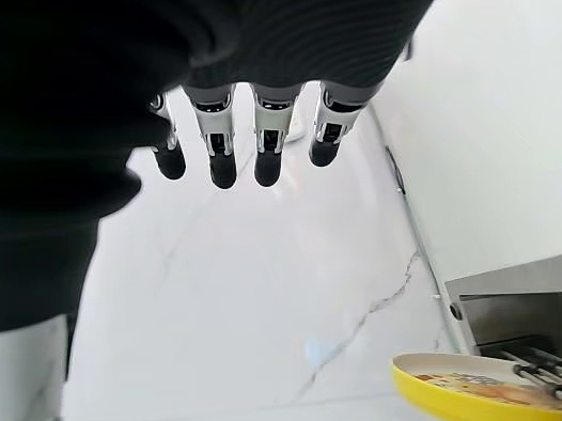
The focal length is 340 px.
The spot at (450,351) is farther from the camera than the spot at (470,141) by 0.22 m.
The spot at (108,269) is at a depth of 0.84 m.
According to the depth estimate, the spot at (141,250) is 0.83 m from the camera.
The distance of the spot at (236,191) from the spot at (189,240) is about 0.17 m.
